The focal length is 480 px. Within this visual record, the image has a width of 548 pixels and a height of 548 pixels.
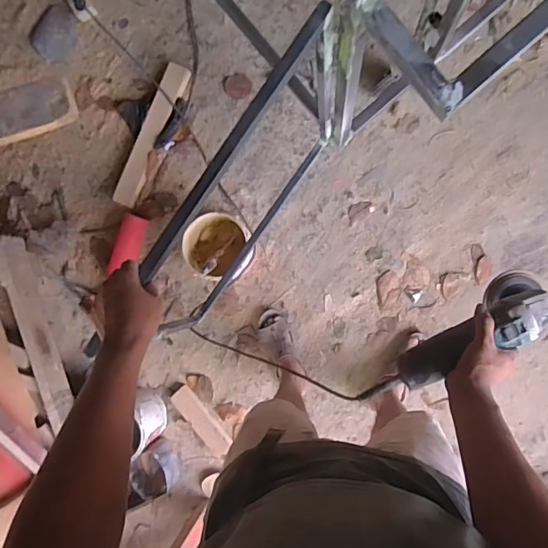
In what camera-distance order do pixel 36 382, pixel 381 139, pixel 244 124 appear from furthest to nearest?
1. pixel 381 139
2. pixel 36 382
3. pixel 244 124

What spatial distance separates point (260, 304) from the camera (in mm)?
1507

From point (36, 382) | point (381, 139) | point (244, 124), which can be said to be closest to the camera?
point (244, 124)

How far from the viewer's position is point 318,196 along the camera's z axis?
1.50 meters

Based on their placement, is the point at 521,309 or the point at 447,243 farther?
the point at 447,243

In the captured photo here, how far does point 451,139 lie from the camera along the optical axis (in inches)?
57.68

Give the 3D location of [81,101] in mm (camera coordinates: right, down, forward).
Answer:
(-588, -527, 1600)

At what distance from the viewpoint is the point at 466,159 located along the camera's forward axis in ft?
4.76

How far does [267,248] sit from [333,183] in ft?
0.93

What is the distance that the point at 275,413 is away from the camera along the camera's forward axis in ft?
2.60

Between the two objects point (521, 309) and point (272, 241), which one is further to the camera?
point (272, 241)

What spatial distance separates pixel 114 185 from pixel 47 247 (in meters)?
0.28

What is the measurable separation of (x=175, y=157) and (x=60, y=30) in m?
0.51

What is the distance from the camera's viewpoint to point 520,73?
56.24 inches

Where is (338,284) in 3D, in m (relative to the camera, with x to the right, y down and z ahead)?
(0.204, 0.035, 1.477)

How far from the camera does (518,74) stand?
1.43 meters

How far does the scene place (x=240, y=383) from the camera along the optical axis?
149.8 centimetres

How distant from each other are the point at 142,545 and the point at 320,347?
35.10 inches

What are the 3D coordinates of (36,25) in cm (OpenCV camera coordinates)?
(-71.0, -74.2, 159.8)

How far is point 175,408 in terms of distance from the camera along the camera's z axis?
4.964 feet

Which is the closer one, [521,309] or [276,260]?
[521,309]

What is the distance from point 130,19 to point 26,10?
0.34 m

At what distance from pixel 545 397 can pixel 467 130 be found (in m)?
0.85
